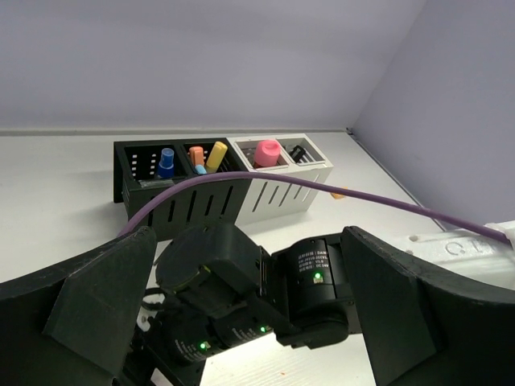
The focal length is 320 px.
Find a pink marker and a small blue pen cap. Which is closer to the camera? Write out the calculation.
Pink marker: at (267, 153), depth ≈ 53.0 cm
Small blue pen cap: at (165, 168), depth ≈ 45.1 cm
Compare the depths: 45.1 < 53.0
Closer to the camera: small blue pen cap
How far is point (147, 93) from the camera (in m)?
0.68
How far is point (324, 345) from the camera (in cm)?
24.1
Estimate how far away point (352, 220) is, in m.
0.70
